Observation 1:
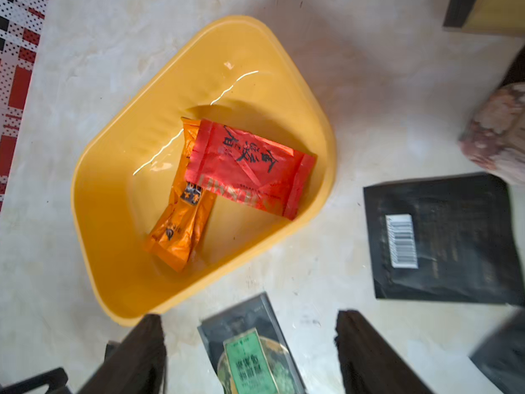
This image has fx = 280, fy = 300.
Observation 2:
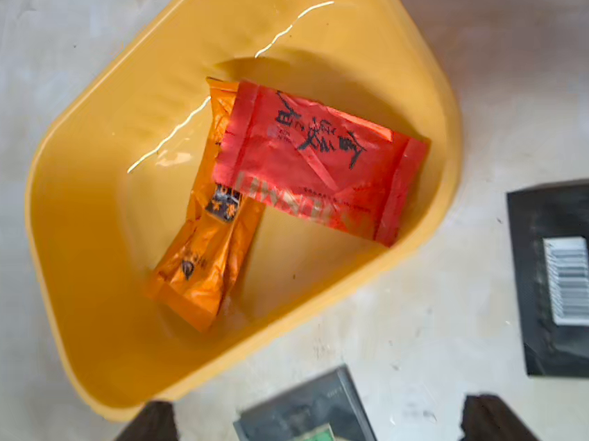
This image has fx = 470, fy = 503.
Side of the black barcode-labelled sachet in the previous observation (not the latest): right.
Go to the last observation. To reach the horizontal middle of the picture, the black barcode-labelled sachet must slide left.
